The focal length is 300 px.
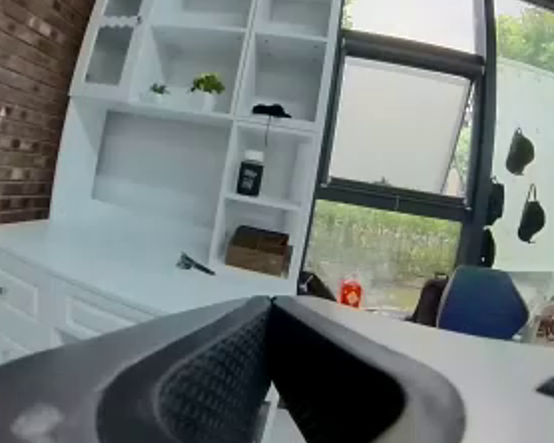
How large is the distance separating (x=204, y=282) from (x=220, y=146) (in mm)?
634

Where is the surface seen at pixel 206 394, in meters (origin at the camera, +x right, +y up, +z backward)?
(-0.019, -0.048, -0.079)

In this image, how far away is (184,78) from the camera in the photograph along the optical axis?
3.727ft

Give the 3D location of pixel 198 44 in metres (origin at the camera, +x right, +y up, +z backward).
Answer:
(-0.313, 0.689, -1.029)

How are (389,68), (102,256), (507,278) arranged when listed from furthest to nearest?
(389,68), (507,278), (102,256)

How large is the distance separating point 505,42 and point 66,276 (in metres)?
2.339

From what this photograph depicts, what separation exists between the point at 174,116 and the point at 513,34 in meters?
2.011

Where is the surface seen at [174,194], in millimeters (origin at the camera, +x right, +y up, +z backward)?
(-454, 110, -1292)

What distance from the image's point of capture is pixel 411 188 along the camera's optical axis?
1.601 m

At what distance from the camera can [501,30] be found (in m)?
1.350

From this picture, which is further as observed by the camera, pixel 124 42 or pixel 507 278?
pixel 507 278

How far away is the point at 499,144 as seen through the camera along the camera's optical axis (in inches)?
57.41

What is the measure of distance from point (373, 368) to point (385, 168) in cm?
164.6

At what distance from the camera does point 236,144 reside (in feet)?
3.129

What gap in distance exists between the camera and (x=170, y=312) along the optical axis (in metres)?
0.638

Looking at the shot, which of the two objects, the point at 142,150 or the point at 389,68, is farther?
the point at 389,68

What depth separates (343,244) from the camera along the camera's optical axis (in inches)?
63.33

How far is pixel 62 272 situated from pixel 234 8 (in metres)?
1.172

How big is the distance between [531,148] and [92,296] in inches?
83.60

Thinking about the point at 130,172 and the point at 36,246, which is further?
the point at 130,172

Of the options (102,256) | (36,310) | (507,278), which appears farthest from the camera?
(507,278)

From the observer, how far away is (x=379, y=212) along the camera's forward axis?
5.137 feet

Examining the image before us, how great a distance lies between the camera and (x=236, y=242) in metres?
1.001
